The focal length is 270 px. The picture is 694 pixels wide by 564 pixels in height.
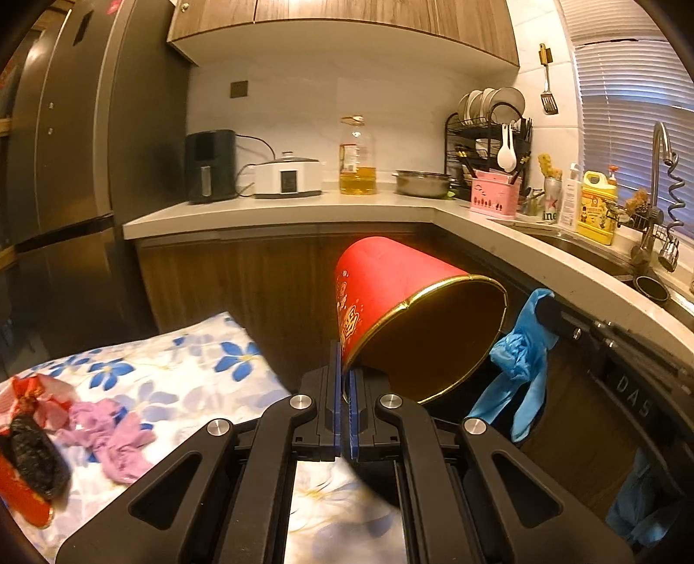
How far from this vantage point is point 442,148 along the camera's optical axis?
124.9cm

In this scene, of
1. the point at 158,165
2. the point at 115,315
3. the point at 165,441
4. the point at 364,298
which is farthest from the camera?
the point at 158,165

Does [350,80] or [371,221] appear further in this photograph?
[350,80]

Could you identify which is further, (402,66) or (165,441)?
(402,66)

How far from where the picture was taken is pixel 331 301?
86.2 centimetres

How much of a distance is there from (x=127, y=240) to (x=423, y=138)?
1.388 meters

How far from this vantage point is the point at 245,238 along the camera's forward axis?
0.743m

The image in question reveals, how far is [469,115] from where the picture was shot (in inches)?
37.39

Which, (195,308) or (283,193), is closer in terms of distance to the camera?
(195,308)

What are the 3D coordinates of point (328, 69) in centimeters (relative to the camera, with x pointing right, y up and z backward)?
(-8.6, 104.4, -101.3)

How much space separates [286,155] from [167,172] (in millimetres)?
539

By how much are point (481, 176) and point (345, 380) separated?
2.807 ft

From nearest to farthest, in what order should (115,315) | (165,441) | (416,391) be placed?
(416,391), (165,441), (115,315)

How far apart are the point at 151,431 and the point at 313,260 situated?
0.647 m

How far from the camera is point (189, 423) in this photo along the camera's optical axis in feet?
0.797

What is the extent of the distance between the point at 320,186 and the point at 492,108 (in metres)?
0.807

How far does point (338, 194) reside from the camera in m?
1.045

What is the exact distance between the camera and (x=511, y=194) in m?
0.666

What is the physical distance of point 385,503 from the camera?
18.1cm

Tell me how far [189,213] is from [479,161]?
1158 mm

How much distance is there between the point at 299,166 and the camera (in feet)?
2.971

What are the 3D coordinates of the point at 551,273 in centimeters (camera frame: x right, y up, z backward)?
(32.1, 1.4, -33.4)

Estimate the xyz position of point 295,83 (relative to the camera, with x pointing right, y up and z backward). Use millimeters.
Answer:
(-246, 958, -1022)
